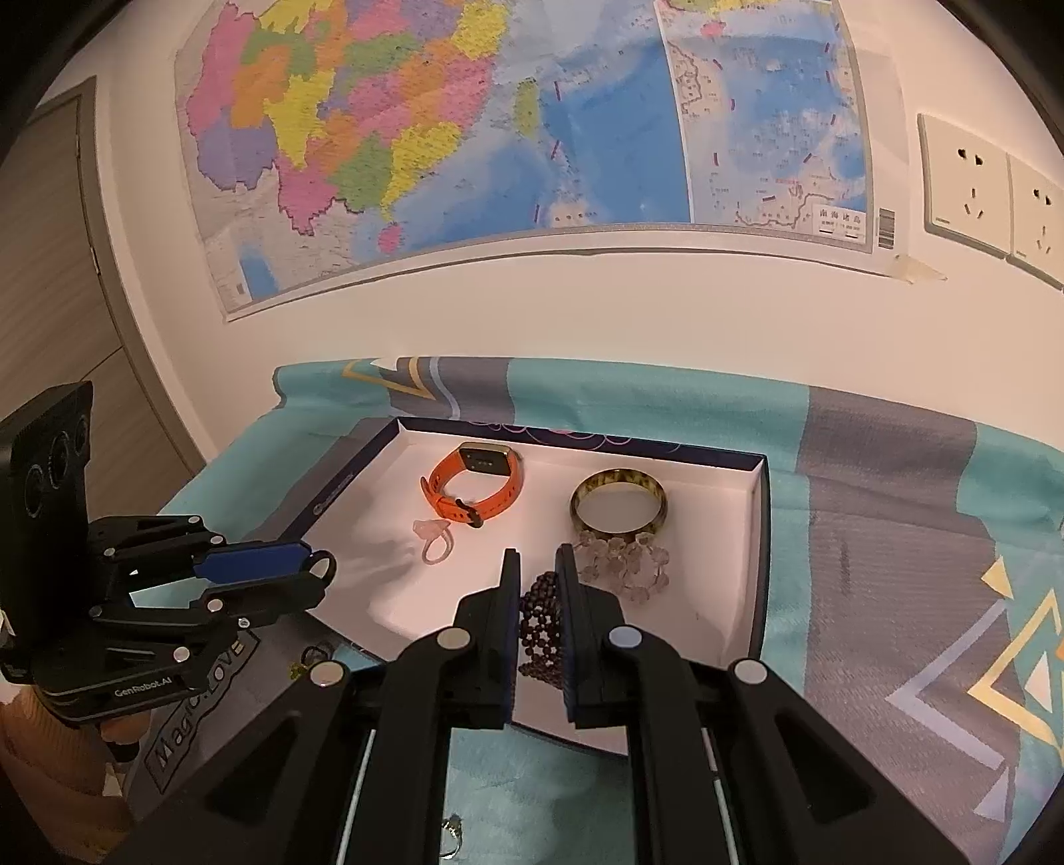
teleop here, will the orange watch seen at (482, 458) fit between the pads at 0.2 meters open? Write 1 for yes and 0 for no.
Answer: 1
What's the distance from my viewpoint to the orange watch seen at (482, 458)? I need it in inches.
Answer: Close to 11.7 inches.
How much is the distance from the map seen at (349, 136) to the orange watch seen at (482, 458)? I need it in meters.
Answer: Roughly 0.348 meters in a straight line.
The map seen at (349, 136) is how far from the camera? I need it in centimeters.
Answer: The depth is 27.4 centimeters.
